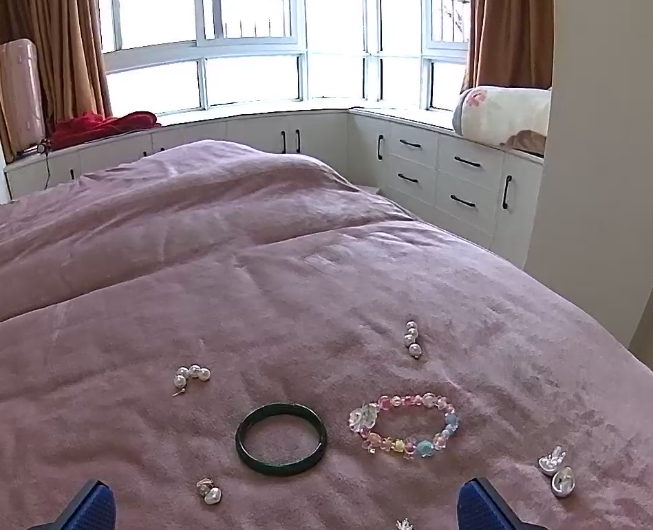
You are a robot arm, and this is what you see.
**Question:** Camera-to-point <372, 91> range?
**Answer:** 2.9 metres

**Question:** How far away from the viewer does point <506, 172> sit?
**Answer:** 1.4 metres

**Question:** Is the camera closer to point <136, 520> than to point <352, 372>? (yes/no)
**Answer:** Yes

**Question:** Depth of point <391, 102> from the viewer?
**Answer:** 2.9 metres

